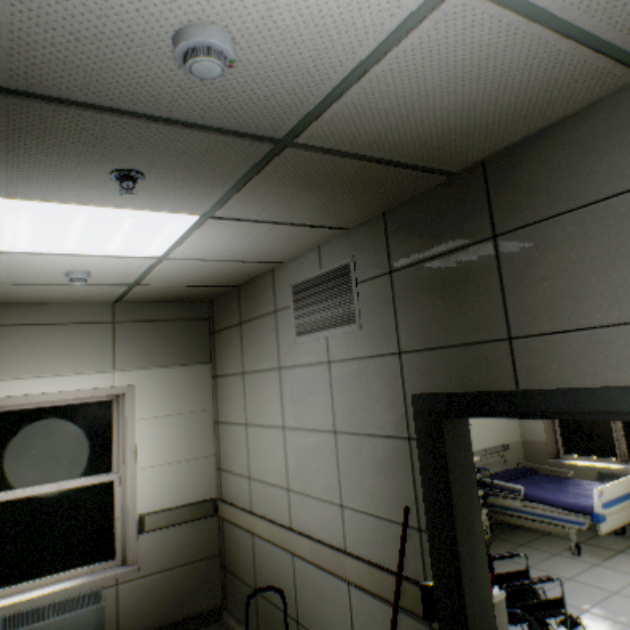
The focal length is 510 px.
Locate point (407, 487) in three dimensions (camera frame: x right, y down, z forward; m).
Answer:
(0.54, 0.98, 2.99)

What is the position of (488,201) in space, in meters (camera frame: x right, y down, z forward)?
(0.85, -0.55, 2.38)

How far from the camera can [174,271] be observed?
4.26m

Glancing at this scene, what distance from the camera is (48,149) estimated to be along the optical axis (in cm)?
199

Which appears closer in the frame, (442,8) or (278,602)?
(442,8)

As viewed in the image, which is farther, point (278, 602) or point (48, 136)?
point (278, 602)

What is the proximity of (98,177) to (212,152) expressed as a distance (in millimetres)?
561

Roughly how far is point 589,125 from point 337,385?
231 centimetres

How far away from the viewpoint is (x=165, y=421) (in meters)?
5.60

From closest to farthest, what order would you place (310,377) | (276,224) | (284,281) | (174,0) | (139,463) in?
(174,0) < (276,224) < (310,377) < (284,281) < (139,463)

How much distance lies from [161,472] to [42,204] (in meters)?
3.66

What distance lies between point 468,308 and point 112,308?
4.12 meters

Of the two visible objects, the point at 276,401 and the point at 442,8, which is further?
the point at 276,401

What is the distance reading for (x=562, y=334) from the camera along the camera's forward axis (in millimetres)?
2072

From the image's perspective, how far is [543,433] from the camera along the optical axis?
309 inches

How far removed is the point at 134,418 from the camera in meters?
5.44

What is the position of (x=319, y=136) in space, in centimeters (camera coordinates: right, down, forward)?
(2, -72, 201)

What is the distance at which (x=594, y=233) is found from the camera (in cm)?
193

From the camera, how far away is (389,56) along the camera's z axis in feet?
4.95

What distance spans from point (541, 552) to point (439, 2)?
6557mm

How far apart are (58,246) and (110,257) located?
41 centimetres

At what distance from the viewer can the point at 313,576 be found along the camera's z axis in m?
3.97

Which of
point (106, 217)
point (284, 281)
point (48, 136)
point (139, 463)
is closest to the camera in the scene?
point (48, 136)
